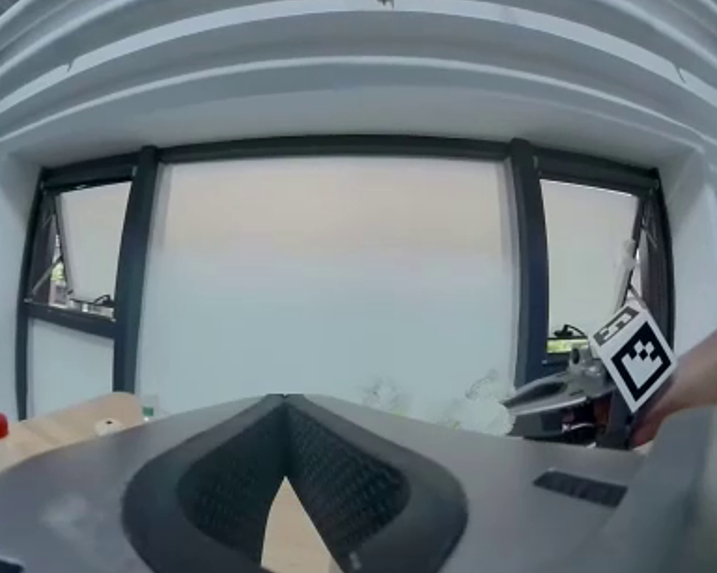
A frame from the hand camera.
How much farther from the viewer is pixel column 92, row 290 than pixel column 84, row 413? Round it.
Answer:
Approximately 21 in
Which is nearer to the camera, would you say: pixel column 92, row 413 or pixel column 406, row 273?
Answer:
Pixel column 92, row 413
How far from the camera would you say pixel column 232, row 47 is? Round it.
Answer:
Approximately 29 in
